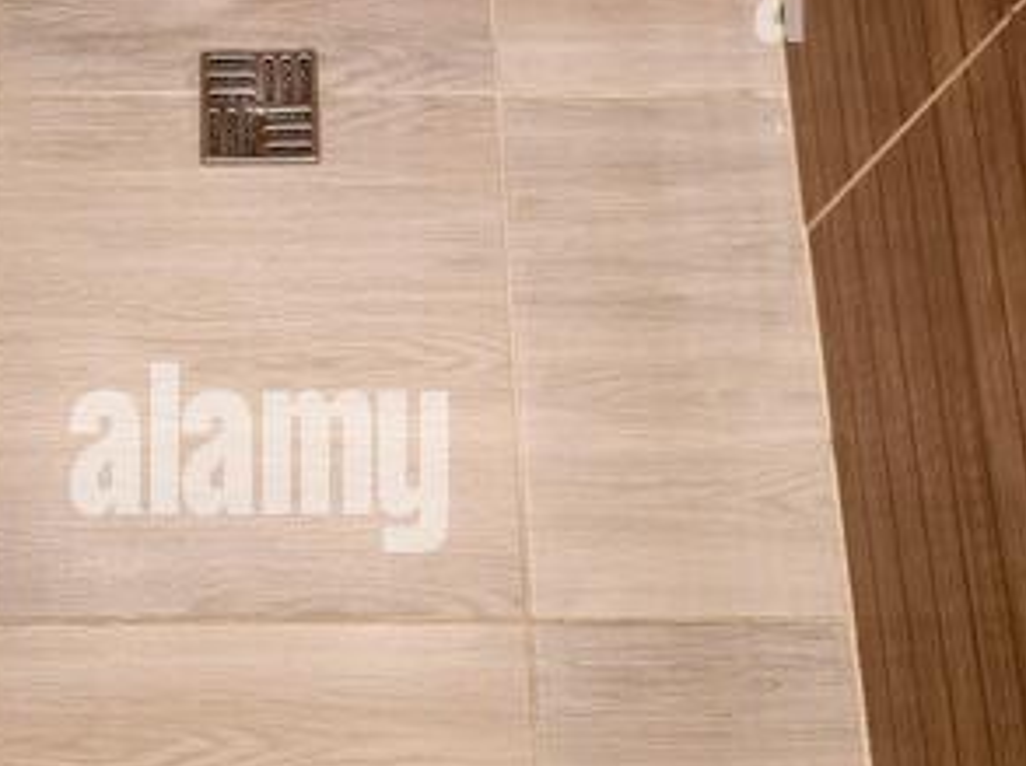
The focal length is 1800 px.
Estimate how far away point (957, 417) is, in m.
1.36
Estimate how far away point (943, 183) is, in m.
1.38
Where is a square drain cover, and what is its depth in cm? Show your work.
Position in the image: (260, 106)
Edge pixels: (204, 124), (316, 89)
Apparent span = sqrt((316 - 204)**2 + (124 - 89)**2) = 117 px
Real span ~ 10.6 cm
Distance = focal length * real span / apparent span = 1800 * 10.6 / 117 = 163.1 cm
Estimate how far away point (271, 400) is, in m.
1.58
